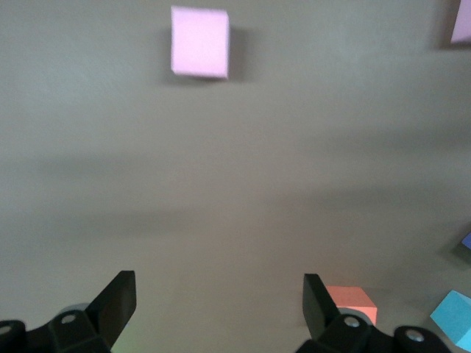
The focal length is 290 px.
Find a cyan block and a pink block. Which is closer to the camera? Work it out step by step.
Cyan block: pixel (453, 312), depth: about 43.4 cm
Pink block: pixel (199, 42), depth: about 30.4 cm
Compare the depths: 30.4 < 43.4
Answer: pink block
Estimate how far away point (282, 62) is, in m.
0.364
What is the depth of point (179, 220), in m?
0.423
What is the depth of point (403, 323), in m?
0.471
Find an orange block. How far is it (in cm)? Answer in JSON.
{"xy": [352, 301], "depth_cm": 41.6}
